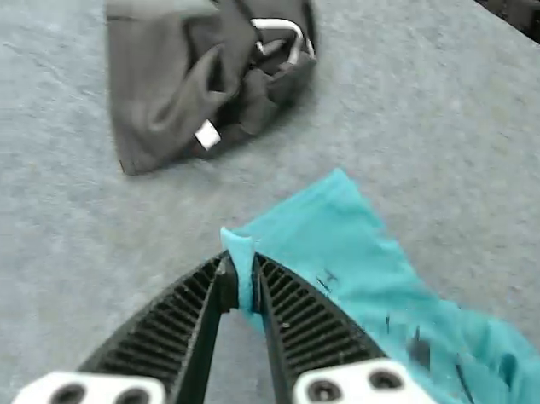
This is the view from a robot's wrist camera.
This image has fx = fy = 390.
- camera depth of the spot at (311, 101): 37.0cm
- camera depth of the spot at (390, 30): 40.3cm
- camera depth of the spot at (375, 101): 38.4cm
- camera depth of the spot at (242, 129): 32.8cm
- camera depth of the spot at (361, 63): 38.8cm
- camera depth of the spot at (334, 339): 9.0cm
